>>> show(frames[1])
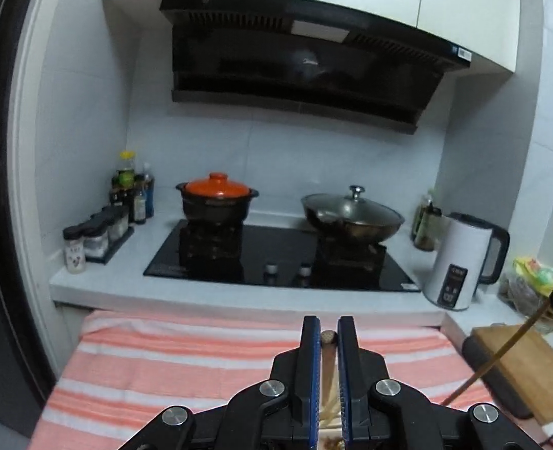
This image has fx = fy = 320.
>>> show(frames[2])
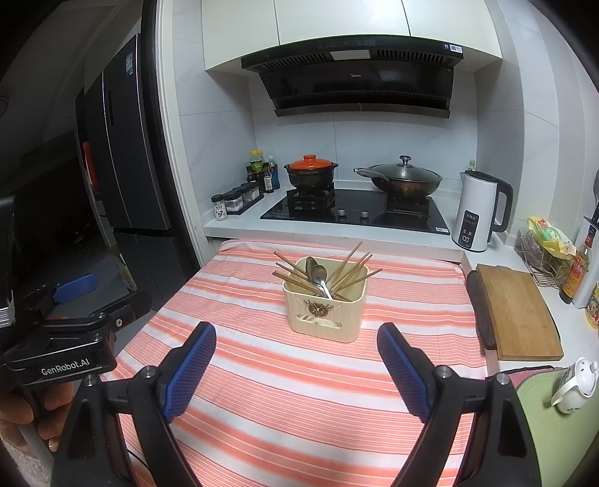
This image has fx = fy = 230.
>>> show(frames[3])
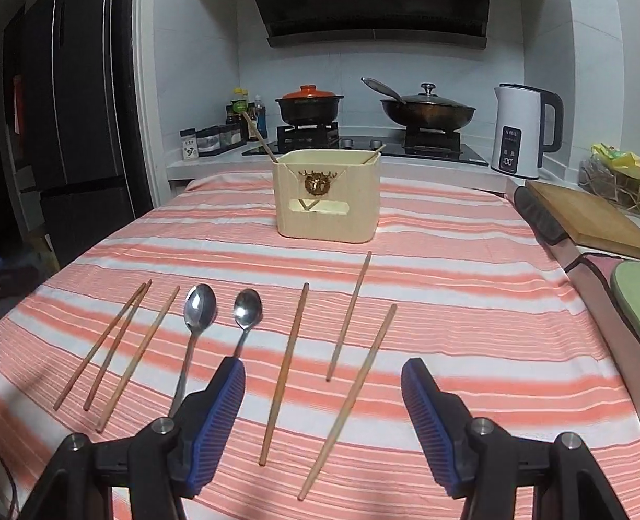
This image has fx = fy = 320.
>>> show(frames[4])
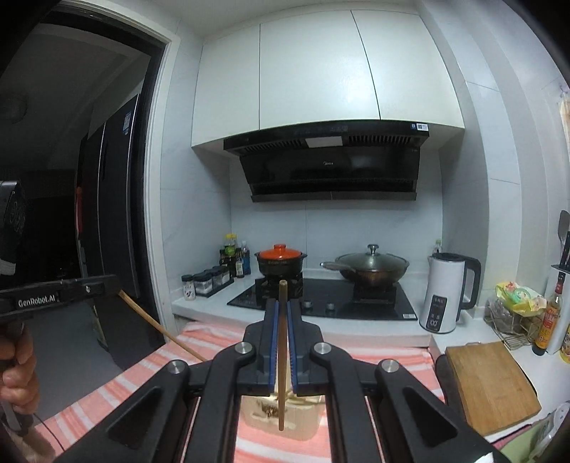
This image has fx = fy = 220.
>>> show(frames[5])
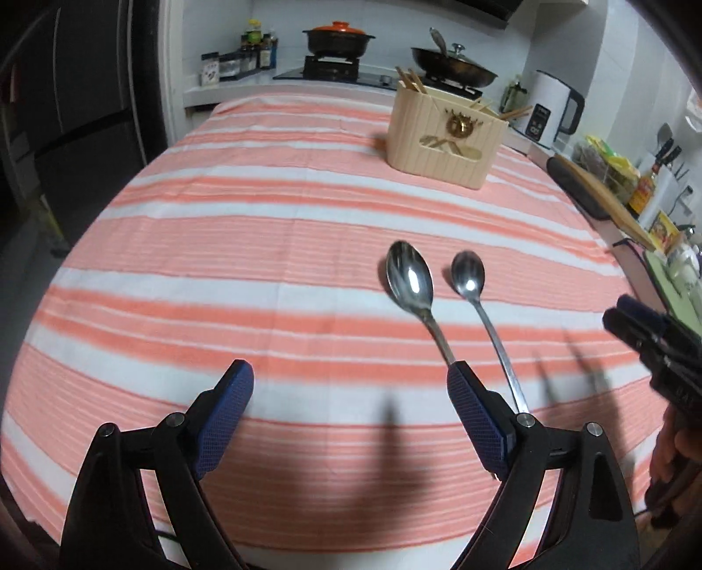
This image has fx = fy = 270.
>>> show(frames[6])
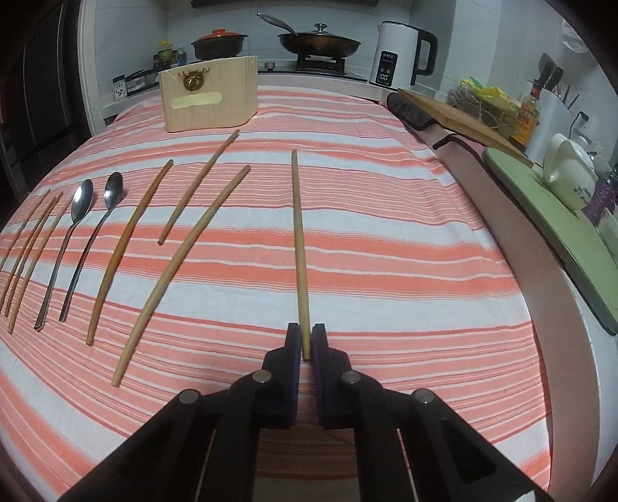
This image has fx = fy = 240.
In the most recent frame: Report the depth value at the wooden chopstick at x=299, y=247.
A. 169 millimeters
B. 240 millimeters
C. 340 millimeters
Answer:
A
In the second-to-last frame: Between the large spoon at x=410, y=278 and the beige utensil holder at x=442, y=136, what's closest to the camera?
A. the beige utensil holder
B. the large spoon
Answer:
B
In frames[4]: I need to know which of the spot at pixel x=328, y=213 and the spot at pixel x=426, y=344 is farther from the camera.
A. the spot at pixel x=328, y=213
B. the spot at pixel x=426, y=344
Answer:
A
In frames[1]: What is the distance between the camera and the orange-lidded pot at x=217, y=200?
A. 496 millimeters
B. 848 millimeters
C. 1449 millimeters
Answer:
B
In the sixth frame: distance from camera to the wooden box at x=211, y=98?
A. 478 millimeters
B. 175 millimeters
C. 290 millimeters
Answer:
C
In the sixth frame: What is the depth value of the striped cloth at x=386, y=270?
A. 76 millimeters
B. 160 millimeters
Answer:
B
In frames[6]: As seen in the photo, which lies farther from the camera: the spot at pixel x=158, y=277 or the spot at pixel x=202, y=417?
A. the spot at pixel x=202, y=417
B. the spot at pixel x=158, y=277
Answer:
B
